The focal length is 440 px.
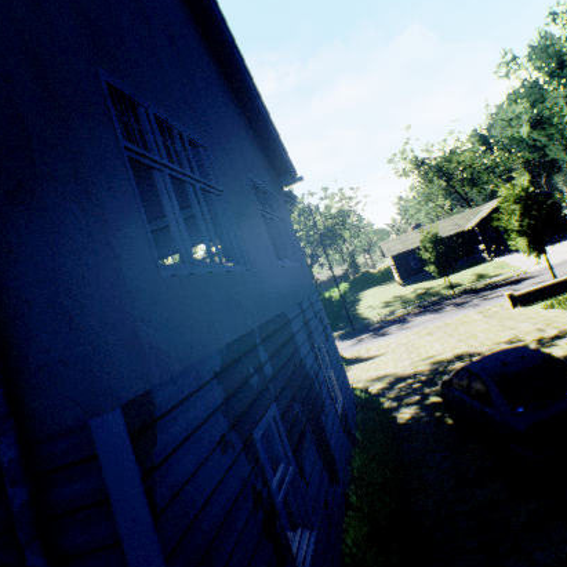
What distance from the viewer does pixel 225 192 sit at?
685cm

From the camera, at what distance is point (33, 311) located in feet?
9.31

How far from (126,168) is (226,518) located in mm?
3011

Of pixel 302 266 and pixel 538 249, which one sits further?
pixel 538 249

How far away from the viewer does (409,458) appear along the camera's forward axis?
33.4 feet

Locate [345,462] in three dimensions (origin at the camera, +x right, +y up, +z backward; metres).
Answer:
(1.17, -3.26, -8.70)

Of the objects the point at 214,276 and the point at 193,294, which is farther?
the point at 214,276

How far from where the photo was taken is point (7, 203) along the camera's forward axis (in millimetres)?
2842

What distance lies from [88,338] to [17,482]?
86cm

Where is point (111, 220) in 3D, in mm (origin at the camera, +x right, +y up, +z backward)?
(-1328, 507, -3429)

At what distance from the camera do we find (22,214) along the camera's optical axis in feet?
9.27

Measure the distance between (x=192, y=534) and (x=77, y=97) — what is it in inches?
132

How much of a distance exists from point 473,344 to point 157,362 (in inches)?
648

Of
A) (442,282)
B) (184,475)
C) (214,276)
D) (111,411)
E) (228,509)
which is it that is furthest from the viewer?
(442,282)

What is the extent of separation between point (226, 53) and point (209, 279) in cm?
719

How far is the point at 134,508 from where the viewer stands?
2.74 meters

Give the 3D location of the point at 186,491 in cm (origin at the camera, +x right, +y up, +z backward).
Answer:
(-66, -142, -334)

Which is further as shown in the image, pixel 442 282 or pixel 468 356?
pixel 442 282

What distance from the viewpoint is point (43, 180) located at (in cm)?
280

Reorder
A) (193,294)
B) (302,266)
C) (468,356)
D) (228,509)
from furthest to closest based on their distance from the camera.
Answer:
(468,356)
(302,266)
(193,294)
(228,509)

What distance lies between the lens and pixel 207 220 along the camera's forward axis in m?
5.75

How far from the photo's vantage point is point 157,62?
18.8 feet

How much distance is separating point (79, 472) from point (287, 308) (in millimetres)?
5719
